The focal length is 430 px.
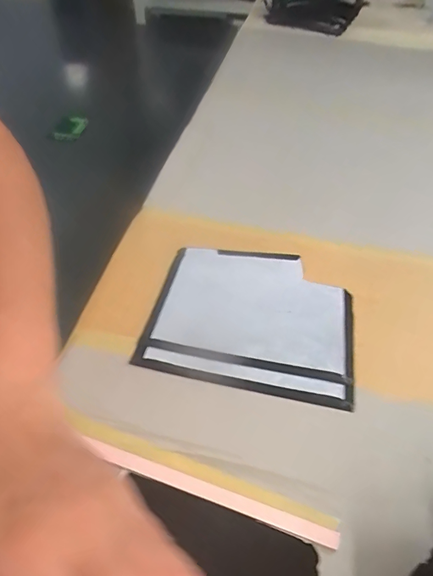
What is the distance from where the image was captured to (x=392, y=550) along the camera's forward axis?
25.7cm

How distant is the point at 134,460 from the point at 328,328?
0.618ft

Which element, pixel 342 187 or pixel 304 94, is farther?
pixel 342 187

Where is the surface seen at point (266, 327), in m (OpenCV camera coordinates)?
(0.042, 0.034, 0.368)

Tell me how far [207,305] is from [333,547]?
0.203 m

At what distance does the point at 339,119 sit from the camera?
109.8 centimetres

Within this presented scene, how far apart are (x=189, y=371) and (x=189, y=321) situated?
49 millimetres

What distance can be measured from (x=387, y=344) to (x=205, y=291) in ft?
0.836

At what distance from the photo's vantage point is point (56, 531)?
180mm

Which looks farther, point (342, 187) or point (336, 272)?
point (342, 187)

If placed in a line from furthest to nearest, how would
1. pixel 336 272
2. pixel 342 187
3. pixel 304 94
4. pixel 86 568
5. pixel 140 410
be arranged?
pixel 342 187
pixel 304 94
pixel 336 272
pixel 140 410
pixel 86 568

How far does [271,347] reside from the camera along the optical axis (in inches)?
13.88

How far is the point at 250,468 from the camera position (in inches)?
11.24

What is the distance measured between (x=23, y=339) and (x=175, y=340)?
12.4 cm

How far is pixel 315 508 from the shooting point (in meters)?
0.268

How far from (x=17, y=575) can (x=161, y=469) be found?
0.368ft

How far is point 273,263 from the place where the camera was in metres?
0.423

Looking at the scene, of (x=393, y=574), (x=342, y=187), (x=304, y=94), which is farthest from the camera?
(x=342, y=187)

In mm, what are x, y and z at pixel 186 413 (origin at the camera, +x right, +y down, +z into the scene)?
(-22, 90, 310)

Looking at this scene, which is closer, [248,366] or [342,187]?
[248,366]

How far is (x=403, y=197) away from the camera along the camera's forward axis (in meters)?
1.202

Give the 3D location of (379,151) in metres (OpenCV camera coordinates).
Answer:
(0.416, -0.347, 1.096)

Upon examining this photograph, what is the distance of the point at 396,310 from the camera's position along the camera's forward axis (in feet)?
1.594
